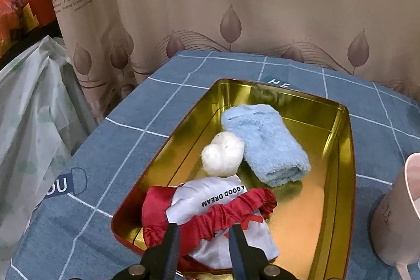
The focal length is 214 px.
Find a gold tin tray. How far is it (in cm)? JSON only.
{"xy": [329, 203], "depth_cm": 19.3}
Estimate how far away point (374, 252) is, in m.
0.15
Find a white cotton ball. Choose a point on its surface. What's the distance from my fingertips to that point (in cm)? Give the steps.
Where the fingertips would meet: pixel (203, 227), depth ≈ 13.1 cm
White cotton ball: pixel (223, 155), depth ≈ 20.5 cm
Forward = object depth - fingertip depth = 20.5 - 13.1 = 7.4 cm
Right of the fingertips ≈ 1.9 cm
Down from the fingertips ≈ -5.1 cm
Total distance = √(forward² + right² + down²) = √(7.4² + 1.9² + (-5.1)²) = 9.2 cm
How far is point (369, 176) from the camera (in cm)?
20.4
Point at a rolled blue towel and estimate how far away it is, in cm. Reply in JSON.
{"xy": [268, 148], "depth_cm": 20.2}
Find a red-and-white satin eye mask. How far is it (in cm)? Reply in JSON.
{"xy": [218, 217], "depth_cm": 17.0}
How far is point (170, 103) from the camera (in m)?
0.32
